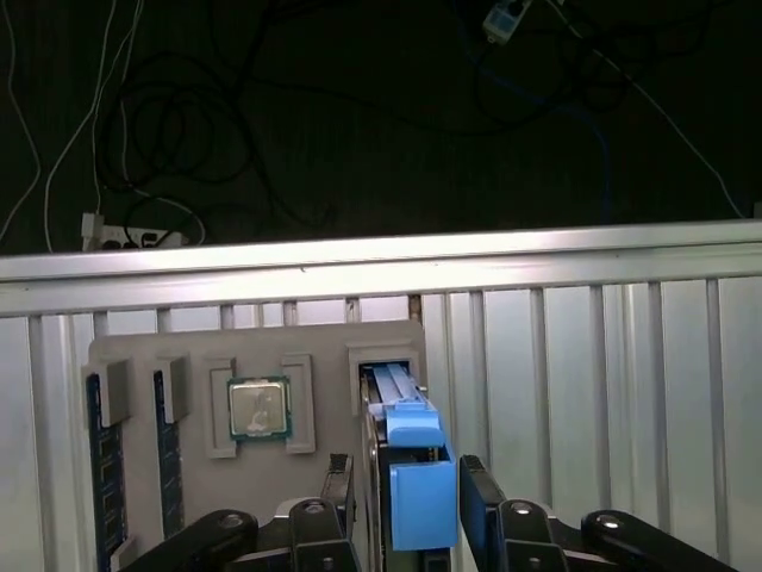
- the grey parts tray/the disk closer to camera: disk
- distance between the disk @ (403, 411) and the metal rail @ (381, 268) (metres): 0.15
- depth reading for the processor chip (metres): 0.28
